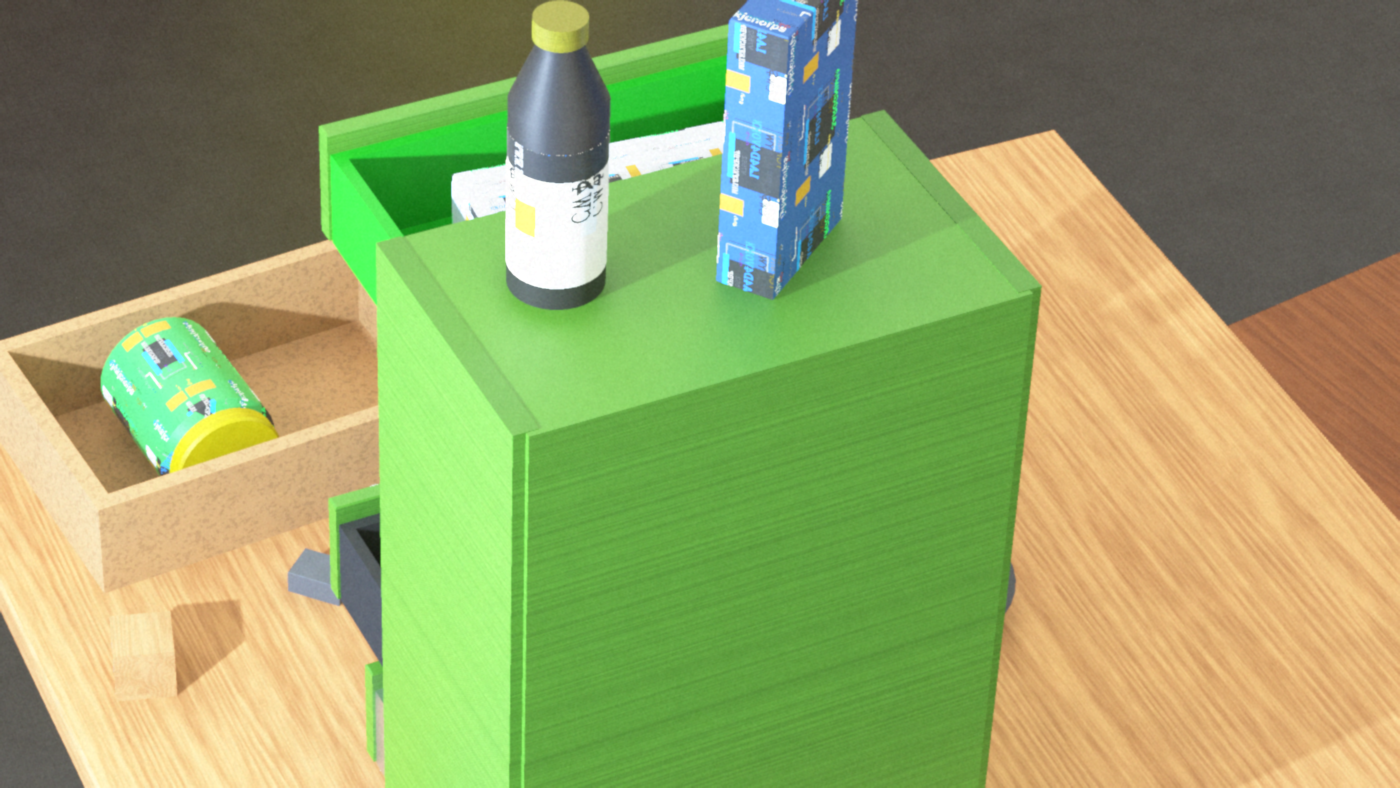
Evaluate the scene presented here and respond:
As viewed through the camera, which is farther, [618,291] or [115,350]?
[115,350]

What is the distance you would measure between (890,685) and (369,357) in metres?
0.71

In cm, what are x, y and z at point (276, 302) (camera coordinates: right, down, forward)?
(-30.9, -6.7, 297.8)

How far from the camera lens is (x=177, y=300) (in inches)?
115.26

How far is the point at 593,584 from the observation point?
2250mm

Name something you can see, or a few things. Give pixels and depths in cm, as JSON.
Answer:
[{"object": "cube", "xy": [143, 656], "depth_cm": 268.8}, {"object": "box", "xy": [783, 137], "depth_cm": 219.0}]

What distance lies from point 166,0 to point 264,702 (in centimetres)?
221.9

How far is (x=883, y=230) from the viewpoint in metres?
2.31

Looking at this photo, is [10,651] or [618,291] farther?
[10,651]

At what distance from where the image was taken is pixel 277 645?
2757mm

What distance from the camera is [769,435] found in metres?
2.24

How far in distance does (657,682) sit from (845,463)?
168 millimetres

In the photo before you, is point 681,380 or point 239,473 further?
point 239,473

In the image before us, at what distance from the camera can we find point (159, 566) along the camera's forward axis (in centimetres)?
280.3

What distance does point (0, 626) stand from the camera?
3953 millimetres

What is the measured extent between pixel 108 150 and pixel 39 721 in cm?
92.1

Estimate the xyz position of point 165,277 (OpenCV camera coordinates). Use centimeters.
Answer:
(-57.5, -12.5, 439.0)

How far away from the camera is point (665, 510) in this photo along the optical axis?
7.354 feet
